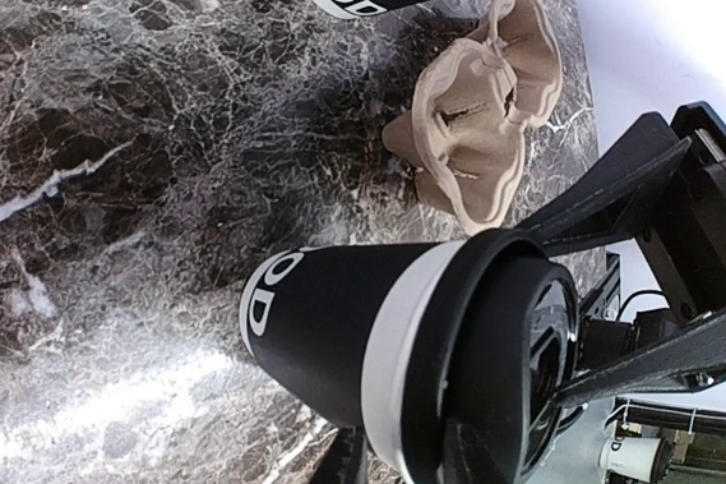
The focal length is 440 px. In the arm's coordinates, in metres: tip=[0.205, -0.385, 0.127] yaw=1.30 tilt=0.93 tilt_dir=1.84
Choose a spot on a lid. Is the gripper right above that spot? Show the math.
Lid: pixel (503, 351)
Where the gripper would land: (395, 439)
Offset right in the image ~ 0.018 m
Offset up in the image ~ 0.021 m
Image right, in the arm's axes = (cos(yaw), sin(yaw)) = (cos(1.30), sin(1.30)) = (0.267, 0.964)
Image up, in the arm's axes = (-sin(yaw), cos(yaw)) = (-0.964, 0.267)
Move = offset right * image right + offset up * image up = 0.018 * (0.267, 0.964) + 0.021 * (-0.964, 0.267) = (-0.015, 0.023) m
Target = tip + move = (0.205, -0.385) + (-0.015, 0.023) = (0.190, -0.362) m
Length of the move = sqrt((-0.015)**2 + 0.023**2) = 0.027 m
Lined up (within 0.02 m)? 0.027 >= 0.02, so no
